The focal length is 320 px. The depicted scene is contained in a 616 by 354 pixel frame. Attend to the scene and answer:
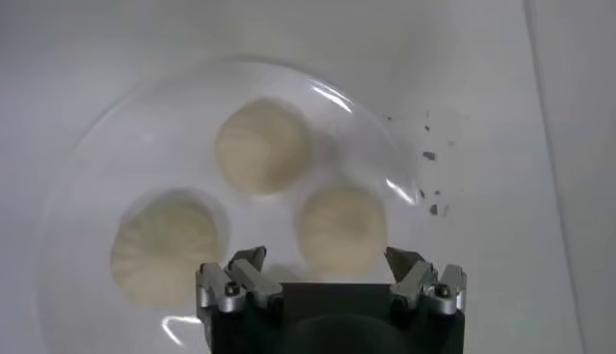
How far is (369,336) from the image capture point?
0.12 meters

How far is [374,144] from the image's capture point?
0.31 meters

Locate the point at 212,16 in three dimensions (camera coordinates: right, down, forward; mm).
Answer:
(-93, -156, 309)

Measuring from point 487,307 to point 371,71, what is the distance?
264mm

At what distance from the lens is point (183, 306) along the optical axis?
263 millimetres

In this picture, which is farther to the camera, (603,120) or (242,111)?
(603,120)

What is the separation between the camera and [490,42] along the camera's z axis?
0.36 metres

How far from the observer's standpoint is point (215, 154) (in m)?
0.28

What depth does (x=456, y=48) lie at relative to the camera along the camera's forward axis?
1.143 ft

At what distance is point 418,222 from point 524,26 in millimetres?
273

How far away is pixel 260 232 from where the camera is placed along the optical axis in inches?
11.13

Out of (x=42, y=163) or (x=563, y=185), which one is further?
(x=563, y=185)

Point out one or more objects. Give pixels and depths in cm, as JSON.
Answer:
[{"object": "plate", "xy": [125, 145], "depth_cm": 27.0}]

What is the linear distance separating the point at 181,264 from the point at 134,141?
0.11m

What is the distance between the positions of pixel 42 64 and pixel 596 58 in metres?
0.58

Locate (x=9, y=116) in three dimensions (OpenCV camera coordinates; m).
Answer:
(-0.252, -0.051, 0.269)

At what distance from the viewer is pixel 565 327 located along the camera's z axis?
32.2 cm

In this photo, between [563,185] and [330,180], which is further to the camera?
[563,185]
